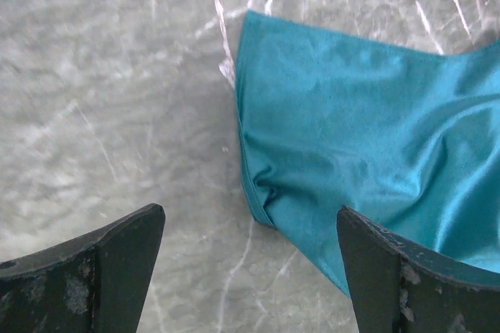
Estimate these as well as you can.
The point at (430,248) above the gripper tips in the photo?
No.

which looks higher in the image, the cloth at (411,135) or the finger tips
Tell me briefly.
The cloth at (411,135) is higher in the image.

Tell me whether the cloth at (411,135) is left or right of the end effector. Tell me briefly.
Right, no doubt.

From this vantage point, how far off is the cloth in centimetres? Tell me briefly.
Depth: 24.8 cm.

